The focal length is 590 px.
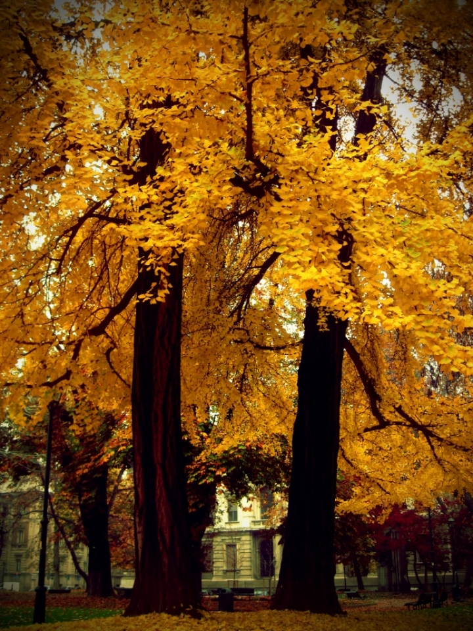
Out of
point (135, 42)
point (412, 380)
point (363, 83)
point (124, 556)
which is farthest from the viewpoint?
point (124, 556)

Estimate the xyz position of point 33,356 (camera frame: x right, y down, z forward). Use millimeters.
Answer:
(-2957, 597, 8617)

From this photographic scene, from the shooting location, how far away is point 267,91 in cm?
634

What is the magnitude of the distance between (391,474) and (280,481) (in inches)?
246

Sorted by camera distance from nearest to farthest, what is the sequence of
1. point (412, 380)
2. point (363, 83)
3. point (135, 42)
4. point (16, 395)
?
point (135, 42) < point (16, 395) < point (363, 83) < point (412, 380)

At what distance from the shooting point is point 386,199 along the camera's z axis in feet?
22.4

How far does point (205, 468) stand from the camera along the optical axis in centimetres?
1842

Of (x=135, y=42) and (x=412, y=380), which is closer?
(x=135, y=42)

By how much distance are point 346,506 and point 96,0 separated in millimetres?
11995

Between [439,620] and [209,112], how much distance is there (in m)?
7.75

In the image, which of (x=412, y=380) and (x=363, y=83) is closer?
(x=363, y=83)

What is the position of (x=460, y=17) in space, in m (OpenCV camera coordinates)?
(2.75, -3.65, 7.26)

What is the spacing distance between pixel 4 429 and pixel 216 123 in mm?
20345

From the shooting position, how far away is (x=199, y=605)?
708 centimetres

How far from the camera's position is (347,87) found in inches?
380

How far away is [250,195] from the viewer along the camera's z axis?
8.03 m

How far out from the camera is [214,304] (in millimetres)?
10742

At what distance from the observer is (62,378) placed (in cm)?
845

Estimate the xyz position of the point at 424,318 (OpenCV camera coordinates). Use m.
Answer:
(1.79, 0.03, 5.64)

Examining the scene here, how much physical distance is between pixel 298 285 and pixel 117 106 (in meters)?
3.42

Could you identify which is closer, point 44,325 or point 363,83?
point 44,325

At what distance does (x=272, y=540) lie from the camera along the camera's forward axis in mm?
40875

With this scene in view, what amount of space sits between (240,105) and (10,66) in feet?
8.47
